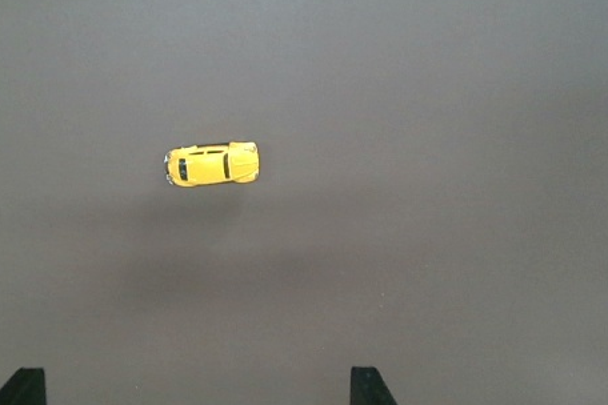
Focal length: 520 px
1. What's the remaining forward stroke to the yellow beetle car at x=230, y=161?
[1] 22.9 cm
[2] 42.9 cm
[2] 42.9 cm
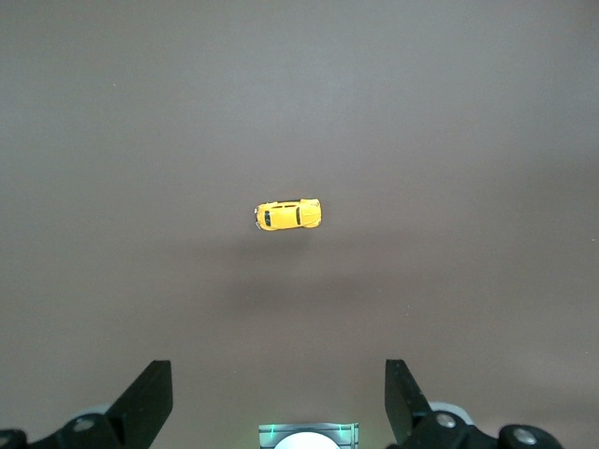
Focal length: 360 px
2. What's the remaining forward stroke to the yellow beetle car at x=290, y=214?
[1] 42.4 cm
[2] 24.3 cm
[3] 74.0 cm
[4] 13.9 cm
[1] 42.4 cm
